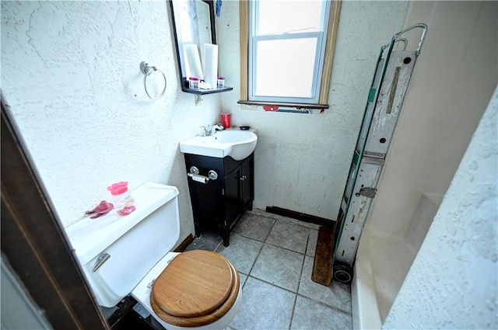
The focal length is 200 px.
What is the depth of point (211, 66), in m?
1.408
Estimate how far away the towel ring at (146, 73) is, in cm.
106.7
